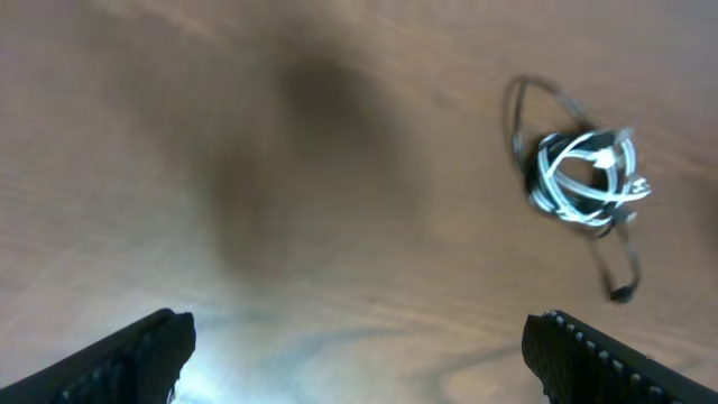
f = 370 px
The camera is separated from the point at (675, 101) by 39.2 centimeters.
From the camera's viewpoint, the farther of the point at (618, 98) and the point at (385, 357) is the point at (618, 98).
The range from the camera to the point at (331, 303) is 25.6 centimeters.
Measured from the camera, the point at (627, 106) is 36.9 centimeters away.
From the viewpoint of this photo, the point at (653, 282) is 34.8 centimeters away.
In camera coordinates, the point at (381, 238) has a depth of 27.4 centimeters.
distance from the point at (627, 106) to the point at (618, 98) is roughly 1.3 centimeters
